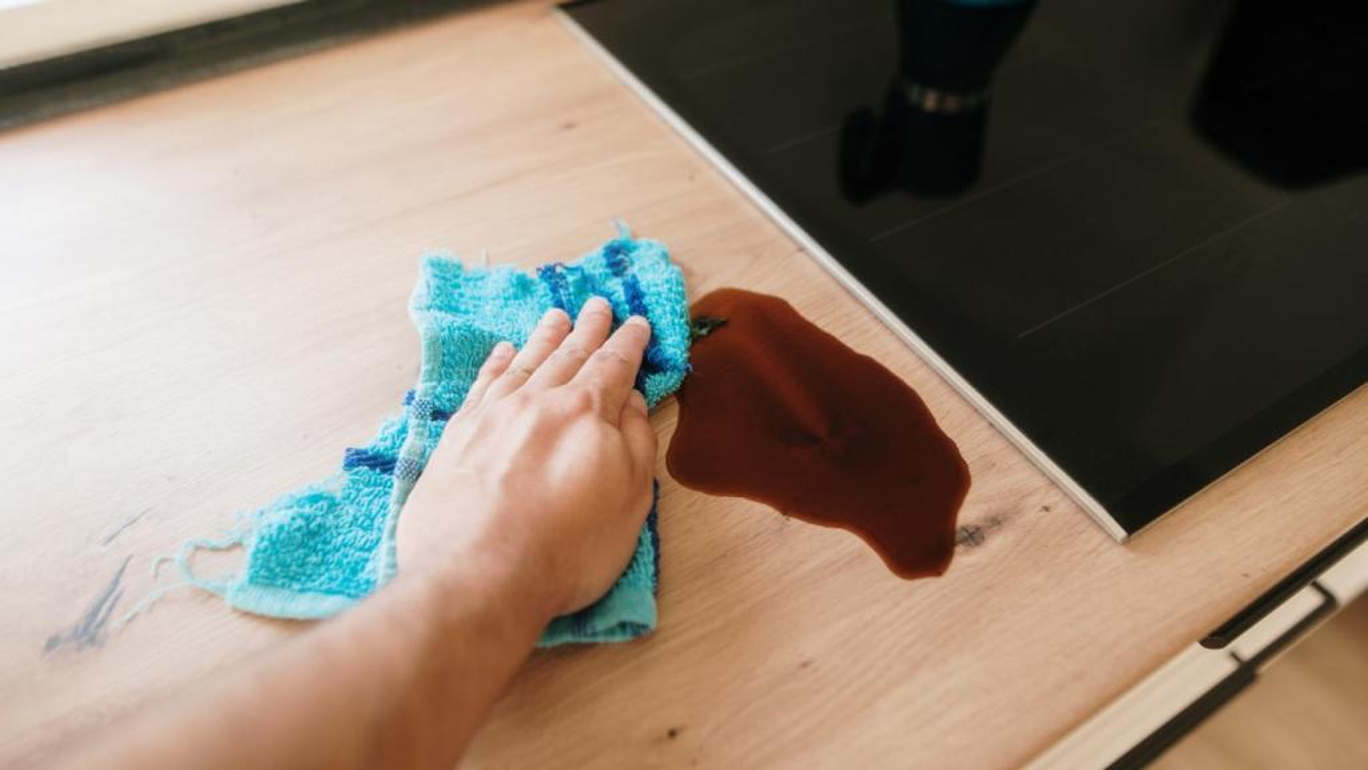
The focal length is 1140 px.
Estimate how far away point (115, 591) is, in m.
0.567
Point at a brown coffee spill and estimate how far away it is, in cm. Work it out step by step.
Pixel: (814, 432)
Edges: (694, 346), (954, 531)
Apparent span = sqrt((954 - 694)^2 + (531 - 346)^2) = 319 px
True span: about 17.6 cm
Depth = focal length * true span / apparent span = 1140 * 17.6 / 319 = 62.9 cm
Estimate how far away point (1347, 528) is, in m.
0.595
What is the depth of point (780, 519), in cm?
59.5
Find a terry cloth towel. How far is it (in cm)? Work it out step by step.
Pixel: (385, 471)
Edges: (245, 610), (672, 265)
Apparent span = sqrt((672 - 245)^2 + (610 - 265)^2) = 549 px
True span: about 29.1 cm
Depth = focal length * true span / apparent span = 1140 * 29.1 / 549 = 60.4 cm
